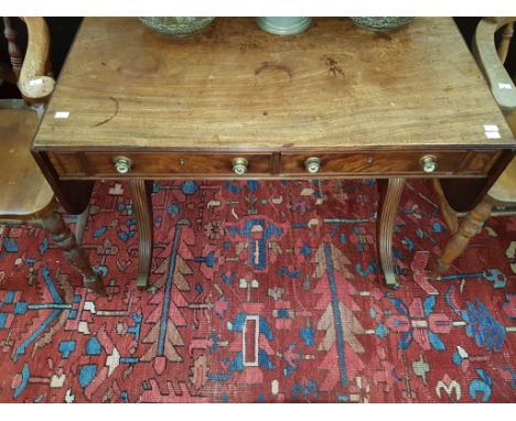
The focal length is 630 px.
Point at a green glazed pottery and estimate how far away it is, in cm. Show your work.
Location: (176, 24)
Opposite edges: (141, 21), (211, 22)
Span in pixels = sqrt((211 - 141)^2 + (22 - 21)^2) = 70 px
Actual span: about 15.9 cm
Distance = focal length * actual span / span in pixels = 630 * 15.9 / 70 = 143.1 cm
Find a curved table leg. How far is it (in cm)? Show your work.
Location: (387, 226)
Opposite edges: (387, 285), (388, 179)
Span in pixels = sqrt((388 - 387)^2 + (285 - 179)^2) = 106 px
Actual span: about 28.8 cm
Distance = focal length * actual span / span in pixels = 630 * 28.8 / 106 = 171.2 cm
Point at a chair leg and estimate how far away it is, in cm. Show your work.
Location: (72, 250)
Opposite edges: (45, 212), (104, 295)
Span in pixels = sqrt((104 - 45)^2 + (295 - 212)^2) = 102 px
Actual span: about 24.7 cm
Distance = focal length * actual span / span in pixels = 630 * 24.7 / 102 = 152.6 cm
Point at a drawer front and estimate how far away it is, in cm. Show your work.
Location: (267, 163)
Opposite edges: (52, 163), (495, 160)
Span in pixels = sqrt((495 - 52)^2 + (163 - 160)^2) = 443 px
Actual span: about 93.9 cm
Distance = focal length * actual span / span in pixels = 630 * 93.9 / 443 = 133.5 cm
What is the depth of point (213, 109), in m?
1.338
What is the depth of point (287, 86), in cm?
138.1
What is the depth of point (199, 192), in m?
1.977
